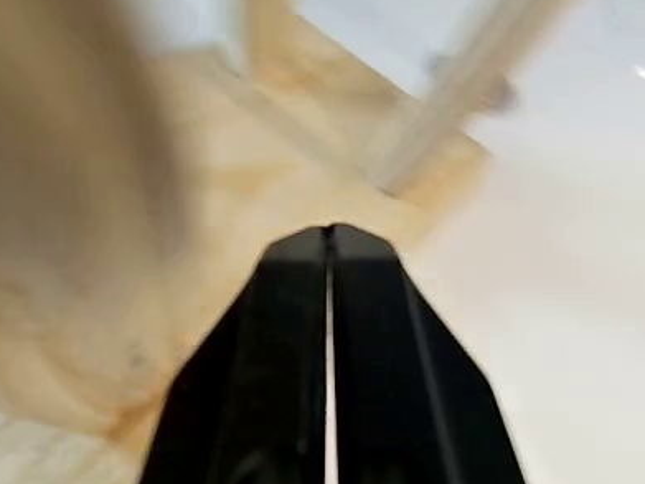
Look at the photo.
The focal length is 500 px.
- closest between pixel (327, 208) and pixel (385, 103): pixel (327, 208)
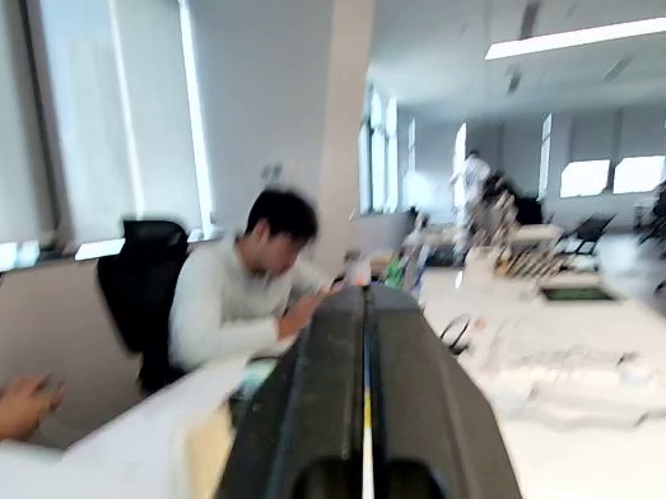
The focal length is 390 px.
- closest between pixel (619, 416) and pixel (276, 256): pixel (619, 416)
